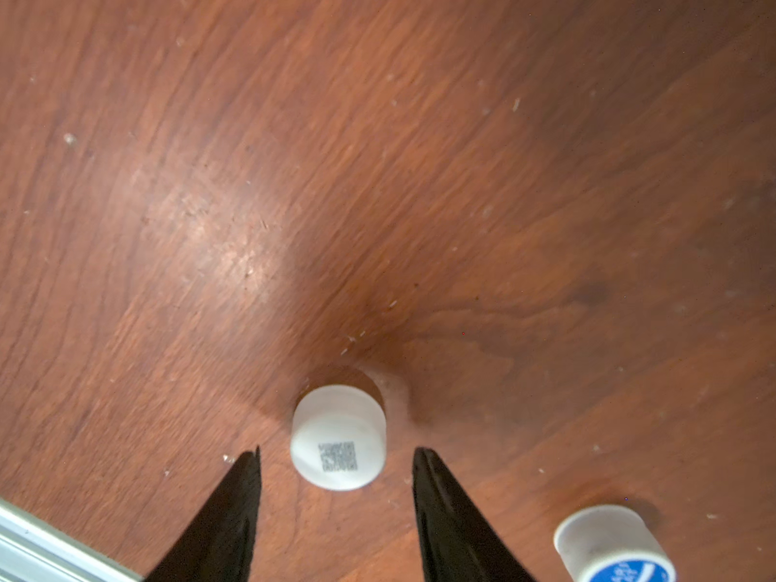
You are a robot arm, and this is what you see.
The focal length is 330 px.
Locate a smooth round white cap and estimate the distance from the camera (inches). -> [337, 436], 3.5 inches
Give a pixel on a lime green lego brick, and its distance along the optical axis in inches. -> lime green lego brick not visible
